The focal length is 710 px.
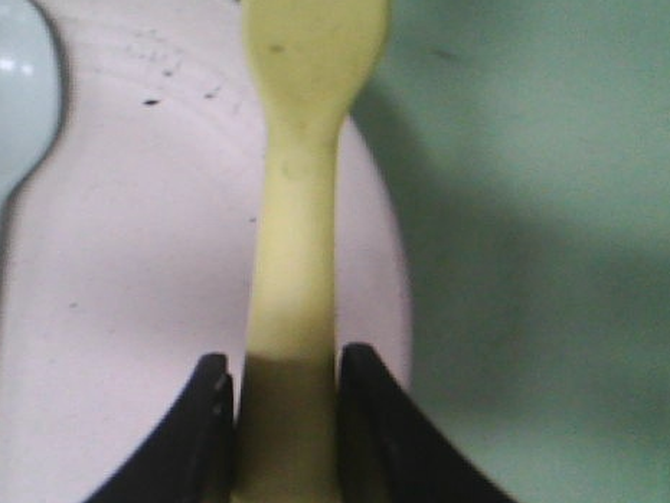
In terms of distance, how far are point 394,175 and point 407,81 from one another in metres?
0.027

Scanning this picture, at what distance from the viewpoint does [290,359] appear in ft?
0.359

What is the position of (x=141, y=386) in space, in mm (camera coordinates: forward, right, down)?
(194, -53, 37)

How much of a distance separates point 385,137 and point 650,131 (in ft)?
0.239

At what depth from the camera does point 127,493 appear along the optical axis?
0.076 meters

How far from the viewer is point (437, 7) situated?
0.202m

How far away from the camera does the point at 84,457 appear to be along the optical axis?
7.60 inches

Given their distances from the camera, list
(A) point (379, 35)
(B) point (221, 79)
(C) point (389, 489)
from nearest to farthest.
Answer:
1. (C) point (389, 489)
2. (A) point (379, 35)
3. (B) point (221, 79)

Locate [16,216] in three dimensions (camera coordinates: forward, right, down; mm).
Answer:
(192, -88, -10)

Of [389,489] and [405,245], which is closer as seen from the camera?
[389,489]

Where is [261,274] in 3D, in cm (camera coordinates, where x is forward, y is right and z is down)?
(11.7, -1.2, 0.4)

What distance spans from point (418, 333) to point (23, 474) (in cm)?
11.4

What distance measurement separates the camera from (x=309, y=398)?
0.102 m

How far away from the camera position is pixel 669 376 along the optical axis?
0.202 m

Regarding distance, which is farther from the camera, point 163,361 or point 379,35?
point 163,361

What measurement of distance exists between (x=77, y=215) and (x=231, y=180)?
0.145 feet

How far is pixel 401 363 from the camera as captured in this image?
0.572ft

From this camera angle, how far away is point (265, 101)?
0.119 meters

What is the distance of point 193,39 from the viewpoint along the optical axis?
0.186 metres

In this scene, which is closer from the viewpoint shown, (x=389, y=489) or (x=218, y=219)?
(x=389, y=489)

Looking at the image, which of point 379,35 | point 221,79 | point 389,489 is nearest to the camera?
point 389,489

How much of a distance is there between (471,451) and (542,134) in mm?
89

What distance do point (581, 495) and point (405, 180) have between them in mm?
96
